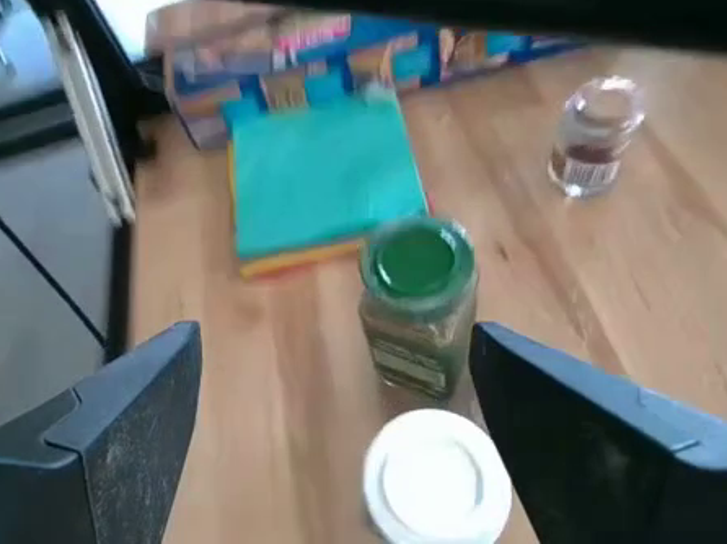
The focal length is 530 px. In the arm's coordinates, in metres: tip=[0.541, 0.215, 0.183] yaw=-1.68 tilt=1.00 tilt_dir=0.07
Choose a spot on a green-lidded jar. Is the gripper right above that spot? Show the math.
Green-lidded jar: pixel (418, 305)
Where the gripper would land: (386, 446)
Gap right in the image: about 0.017 m
Gap up in the image: about 0.050 m
Image right, in the arm's axes = (cos(yaw), sin(yaw)) = (cos(-1.68), sin(-1.68)) = (-0.109, -0.994)
Image up, in the arm's axes = (-sin(yaw), cos(yaw)) = (0.994, -0.109)
Move = gap right * image right + gap up * image up = 0.017 * (-0.109, -0.994) + 0.050 * (0.994, -0.109) = (0.048, -0.022) m
Target = tip + move = (0.541, 0.215) + (0.048, -0.022) = (0.589, 0.193) m
Length of the move = sqrt(0.048^2 + (-0.022)^2) = 0.053 m
Lined up (within 0.02 m)? 0.053 >= 0.02, so no
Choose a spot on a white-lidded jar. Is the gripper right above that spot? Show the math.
White-lidded jar: pixel (434, 474)
Where the gripper would land: (386, 446)
Gap right in the image: about 0.014 m
Gap up in the image: about -0.010 m
Image right, in the arm's axes = (cos(yaw), sin(yaw)) = (cos(-1.68), sin(-1.68)) = (-0.109, -0.994)
Image up, in the arm's axes = (-sin(yaw), cos(yaw)) = (0.994, -0.109)
Move = gap right * image right + gap up * image up = 0.014 * (-0.109, -0.994) + (-0.010) * (0.994, -0.109) = (-0.011, -0.013) m
Target = tip + move = (0.541, 0.215) + (-0.011, -0.013) = (0.530, 0.202) m
Length of the move = sqrt((-0.011)^2 + (-0.013)^2) = 0.017 m
Lined up (within 0.02 m)? 0.017 < 0.02, so yes
